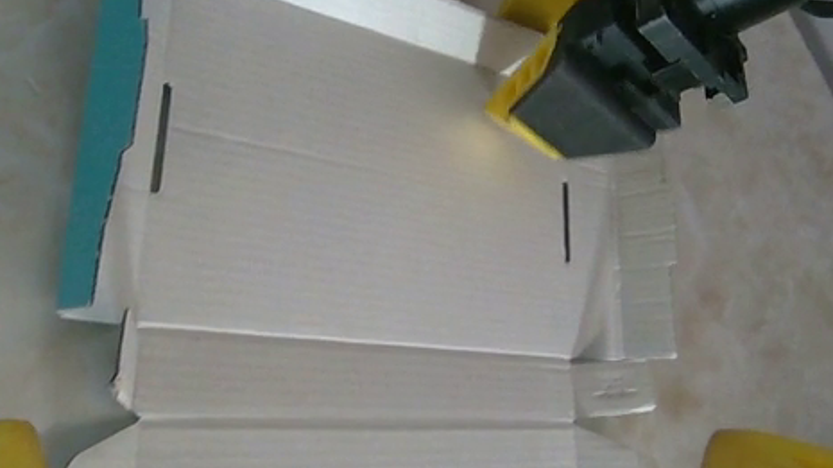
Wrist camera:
Q: Which side of the blue strip @ <120, 36> is its far side from the gripper, right or left, as the camera sees it?
A: Left
Q: Would the blue strip @ <120, 36> survive a crop that discards the left half of the image?
A: No
